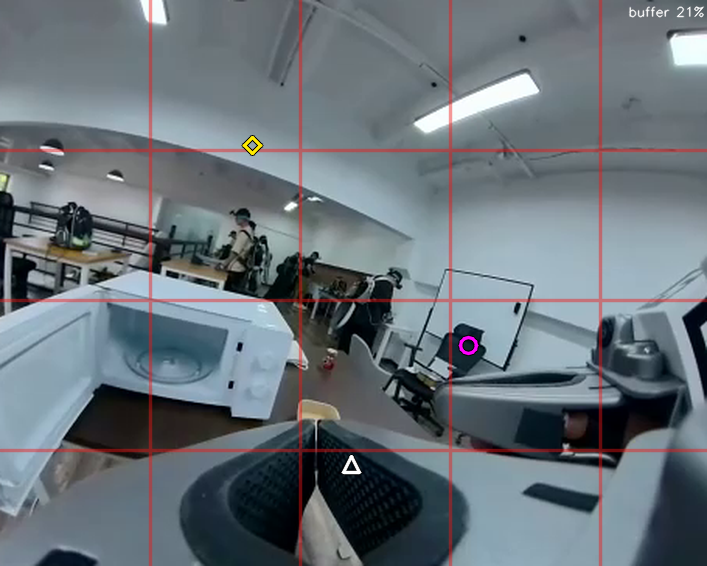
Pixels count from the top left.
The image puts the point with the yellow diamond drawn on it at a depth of 2.6 meters.
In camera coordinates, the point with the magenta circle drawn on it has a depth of 2.4 meters.
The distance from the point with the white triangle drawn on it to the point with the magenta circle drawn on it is 2.7 meters.
